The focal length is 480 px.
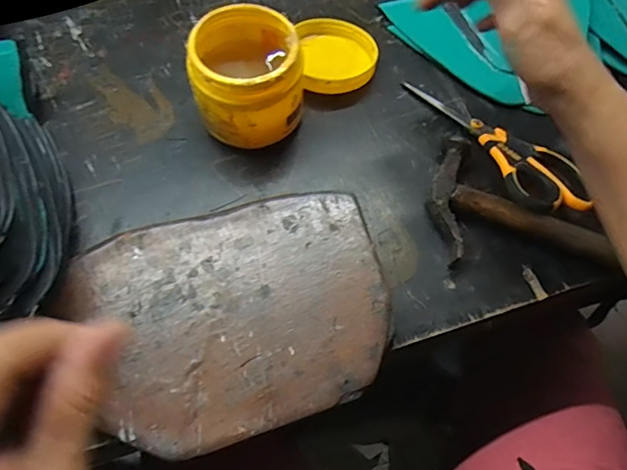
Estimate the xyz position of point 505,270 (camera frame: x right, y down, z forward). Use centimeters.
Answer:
(16.1, 3.0, 40.5)

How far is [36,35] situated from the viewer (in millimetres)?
492

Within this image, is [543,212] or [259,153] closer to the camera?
[543,212]

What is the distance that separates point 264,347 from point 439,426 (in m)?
0.809

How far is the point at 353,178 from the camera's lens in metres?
0.440

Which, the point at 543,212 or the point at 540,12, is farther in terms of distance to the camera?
the point at 543,212

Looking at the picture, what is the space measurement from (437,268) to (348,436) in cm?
74.5

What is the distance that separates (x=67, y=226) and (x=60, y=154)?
0.267 feet

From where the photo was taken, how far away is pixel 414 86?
1.599ft

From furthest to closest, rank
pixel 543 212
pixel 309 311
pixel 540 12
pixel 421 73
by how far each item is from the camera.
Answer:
pixel 421 73 > pixel 543 212 > pixel 309 311 > pixel 540 12

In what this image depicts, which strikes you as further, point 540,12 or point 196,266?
point 196,266

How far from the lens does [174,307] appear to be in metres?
0.359

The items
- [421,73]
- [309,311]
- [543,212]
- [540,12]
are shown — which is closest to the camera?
[540,12]

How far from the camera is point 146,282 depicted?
366mm

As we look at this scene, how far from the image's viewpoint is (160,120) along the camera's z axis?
0.457 m

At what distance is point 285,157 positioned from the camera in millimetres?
448

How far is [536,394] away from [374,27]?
1.764ft

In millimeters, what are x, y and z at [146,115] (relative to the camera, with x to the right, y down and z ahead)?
(-157, -112, 458)

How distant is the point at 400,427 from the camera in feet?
3.405

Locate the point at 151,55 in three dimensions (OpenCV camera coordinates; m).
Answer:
(-0.163, -0.181, 0.492)

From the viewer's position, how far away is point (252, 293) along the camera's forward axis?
366mm

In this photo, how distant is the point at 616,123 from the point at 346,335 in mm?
229

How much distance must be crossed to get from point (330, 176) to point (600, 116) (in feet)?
0.701
